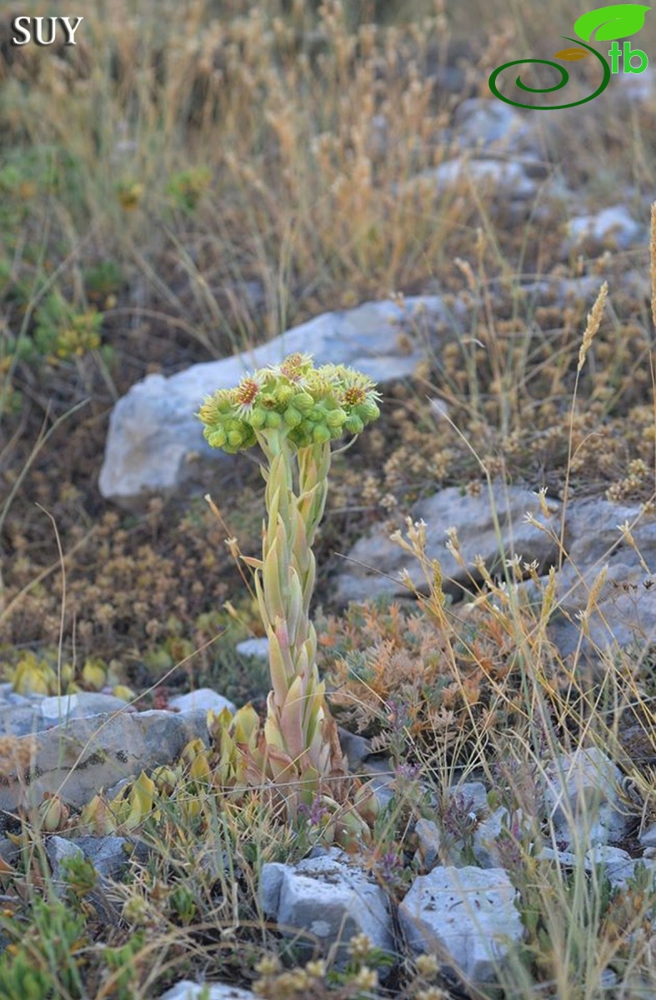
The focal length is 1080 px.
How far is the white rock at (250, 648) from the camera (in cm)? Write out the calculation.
Edge pixels: (236, 648), (268, 648)
Real size: about 11.7 cm
Apparent size = 268 - 236 = 32 px
Depth = focal length * real size / apparent size = 1080 * 11.7 / 32 = 394.9 cm
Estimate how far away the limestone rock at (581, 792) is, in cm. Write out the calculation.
Edge pixels: (592, 747), (592, 844)
Real size: about 25.8 cm
Apparent size = 844 - 747 = 97 px
Depth = focal length * real size / apparent size = 1080 * 25.8 / 97 = 287.3 cm
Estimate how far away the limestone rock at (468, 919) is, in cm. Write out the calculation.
Edge pixels: (400, 926), (523, 926)
Real size: about 27.4 cm
Apparent size = 523 - 400 = 123 px
Depth = focal length * real size / apparent size = 1080 * 27.4 / 123 = 240.6 cm
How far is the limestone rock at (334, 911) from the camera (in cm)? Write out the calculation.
Edge pixels: (259, 903), (388, 903)
Real size: about 28.7 cm
Apparent size = 388 - 259 = 129 px
Depth = focal length * real size / apparent size = 1080 * 28.7 / 129 = 240.3 cm
